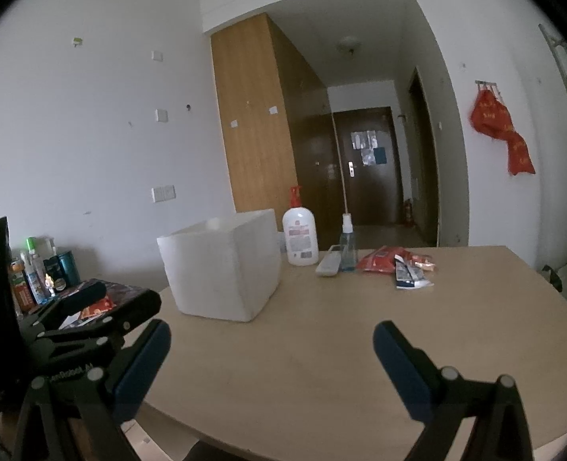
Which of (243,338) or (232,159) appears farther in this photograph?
(232,159)

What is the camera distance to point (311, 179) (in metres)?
2.234

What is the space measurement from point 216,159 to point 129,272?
1139 mm

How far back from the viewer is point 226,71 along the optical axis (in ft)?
5.851

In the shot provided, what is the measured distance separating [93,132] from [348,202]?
384.0 centimetres

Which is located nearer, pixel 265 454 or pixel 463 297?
pixel 265 454

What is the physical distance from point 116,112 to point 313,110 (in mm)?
2104

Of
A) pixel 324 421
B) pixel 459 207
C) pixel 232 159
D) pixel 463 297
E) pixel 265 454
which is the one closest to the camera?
pixel 265 454

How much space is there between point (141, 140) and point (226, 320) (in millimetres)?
1286

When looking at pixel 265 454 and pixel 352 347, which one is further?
pixel 352 347

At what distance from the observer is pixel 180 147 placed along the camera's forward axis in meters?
1.497

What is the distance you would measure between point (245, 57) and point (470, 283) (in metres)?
2.180

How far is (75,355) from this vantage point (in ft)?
0.257

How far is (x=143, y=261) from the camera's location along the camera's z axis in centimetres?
119.2

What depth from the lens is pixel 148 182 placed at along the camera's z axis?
4.115 feet

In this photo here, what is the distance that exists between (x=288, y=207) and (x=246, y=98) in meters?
0.989

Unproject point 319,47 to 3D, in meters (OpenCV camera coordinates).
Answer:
(0.457, -2.225, 2.314)

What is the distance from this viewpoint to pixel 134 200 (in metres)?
1.154

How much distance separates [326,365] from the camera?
25.9 centimetres

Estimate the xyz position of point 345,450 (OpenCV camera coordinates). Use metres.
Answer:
(0.057, 0.186, 0.139)

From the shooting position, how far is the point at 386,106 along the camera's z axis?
3474 mm

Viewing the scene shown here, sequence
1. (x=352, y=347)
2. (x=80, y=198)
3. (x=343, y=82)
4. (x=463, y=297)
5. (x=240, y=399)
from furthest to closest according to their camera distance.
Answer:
1. (x=343, y=82)
2. (x=80, y=198)
3. (x=463, y=297)
4. (x=352, y=347)
5. (x=240, y=399)

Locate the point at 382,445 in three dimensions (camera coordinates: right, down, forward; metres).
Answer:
(0.091, 0.181, 0.134)
